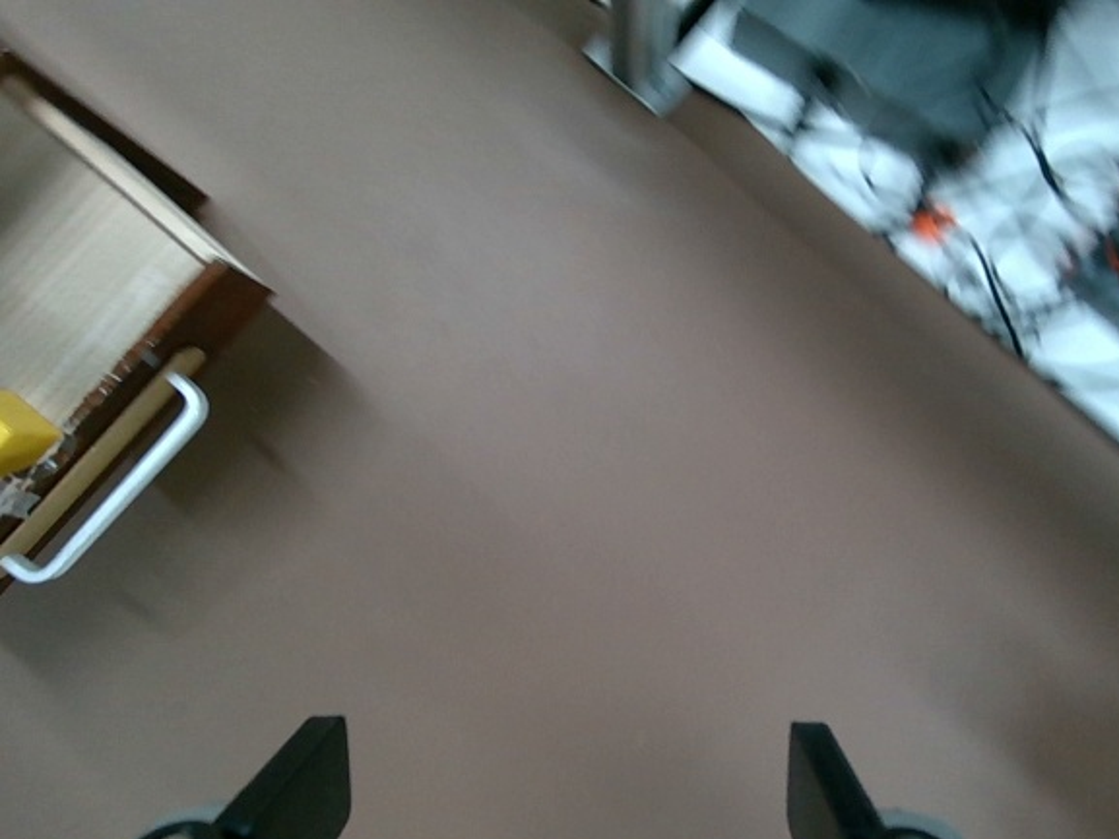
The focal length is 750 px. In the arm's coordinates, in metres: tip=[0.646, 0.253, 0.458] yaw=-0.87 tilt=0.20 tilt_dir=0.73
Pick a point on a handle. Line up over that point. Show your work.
Handle: at (191, 417)
Where the gripper would land: (612, 584)
Gap right in the image ≈ -0.277 m
Gap up in the image ≈ 0.123 m
Image right, in the arm's axes = (cos(yaw), sin(yaw)) = (cos(-0.87), sin(-0.87)) = (0.645, -0.764)
Image up, in the arm's axes = (-sin(yaw), cos(yaw)) = (0.764, 0.645)
Move = gap right × image right + gap up × image up = -0.277 × (0.645, -0.764) + 0.123 × (0.764, 0.645) = (-0.085, 0.291) m
New position = tip + move = (0.646, 0.253) + (-0.085, 0.291) = (0.561, 0.544) m
Length of the move = √((-0.085)² + 0.291²) = 0.303 m
Lined up to begin with (within 0.02 m)? 0.303 ≥ 0.02, so no
